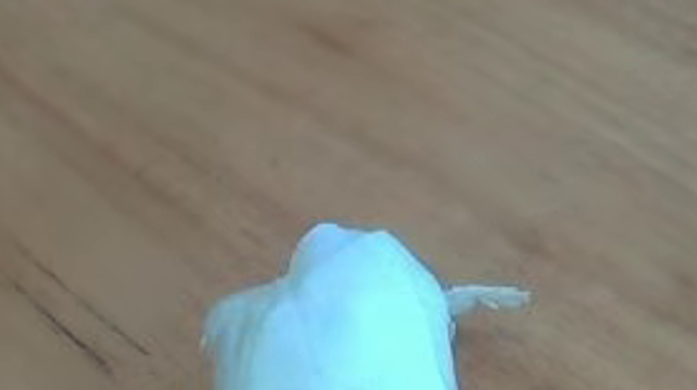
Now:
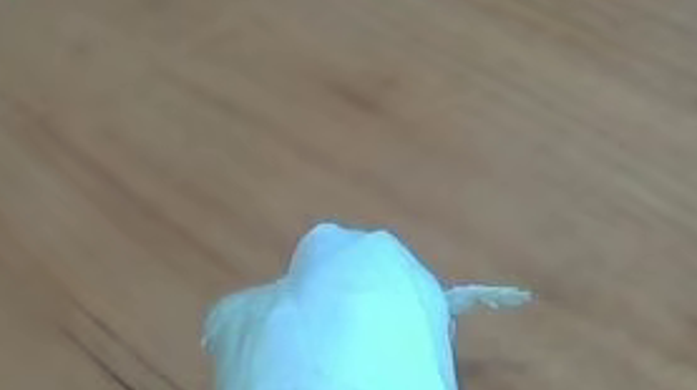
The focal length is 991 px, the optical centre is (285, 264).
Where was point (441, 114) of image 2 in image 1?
[418, 57]
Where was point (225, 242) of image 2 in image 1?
[185, 188]
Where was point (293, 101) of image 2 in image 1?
[260, 41]
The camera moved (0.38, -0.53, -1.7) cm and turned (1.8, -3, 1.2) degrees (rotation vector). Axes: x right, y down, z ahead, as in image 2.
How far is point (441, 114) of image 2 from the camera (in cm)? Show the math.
In image 1: (418, 57)
Lens distortion: small
Corrected for the turn = (418, 57) rotated by (-1.8, 3, -1.2) degrees = (466, 84)
Disparity in y = 84 - 114 = -30 px
Pixels from centre = 84 - 264 = -180 px
Depth = (focal length * move down - pixels from centre * move ahead) / disparity = (991 * (-0.53) - (-180) * (-1.7)) / (-30) = (-525.23 - 306) / (-30) = -831.23 / (-30) = 27.7 cm
